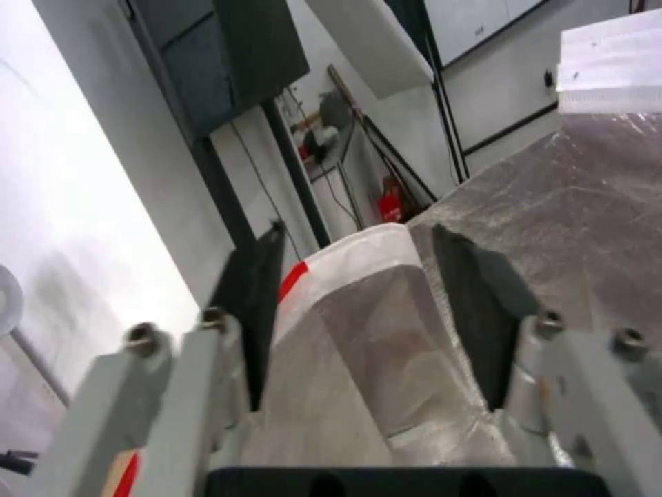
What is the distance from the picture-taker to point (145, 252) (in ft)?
2.49

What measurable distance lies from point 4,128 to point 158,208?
1.095 feet

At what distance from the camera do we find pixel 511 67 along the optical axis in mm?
2709

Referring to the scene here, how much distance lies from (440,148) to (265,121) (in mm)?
2103

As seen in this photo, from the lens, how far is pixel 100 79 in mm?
691

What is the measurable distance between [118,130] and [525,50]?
9.723 feet

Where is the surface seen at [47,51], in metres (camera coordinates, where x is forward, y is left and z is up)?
(0.630, 0.542, 0.284)

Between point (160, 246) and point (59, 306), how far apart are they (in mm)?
373

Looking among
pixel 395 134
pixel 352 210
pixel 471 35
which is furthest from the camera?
pixel 395 134

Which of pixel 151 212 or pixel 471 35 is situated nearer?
pixel 151 212

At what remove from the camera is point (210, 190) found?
0.81m

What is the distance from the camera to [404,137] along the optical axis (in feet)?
9.97

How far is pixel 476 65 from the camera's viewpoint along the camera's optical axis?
272.8 cm

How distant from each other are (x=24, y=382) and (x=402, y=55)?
1.56 meters

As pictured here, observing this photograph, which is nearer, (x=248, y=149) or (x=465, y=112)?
(x=248, y=149)

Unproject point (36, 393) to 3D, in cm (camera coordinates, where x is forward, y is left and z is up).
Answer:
(94.5, 84.5, -30.3)

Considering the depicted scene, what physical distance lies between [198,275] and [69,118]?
0.35m

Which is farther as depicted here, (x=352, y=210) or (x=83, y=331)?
(x=352, y=210)

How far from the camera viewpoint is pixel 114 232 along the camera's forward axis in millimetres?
755

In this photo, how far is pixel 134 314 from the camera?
829 mm

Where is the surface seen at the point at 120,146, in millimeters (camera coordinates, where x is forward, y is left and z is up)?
(700, 449, 164)

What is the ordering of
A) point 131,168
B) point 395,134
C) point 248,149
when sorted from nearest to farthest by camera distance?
point 131,168
point 248,149
point 395,134

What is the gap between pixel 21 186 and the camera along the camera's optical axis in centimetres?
75.6
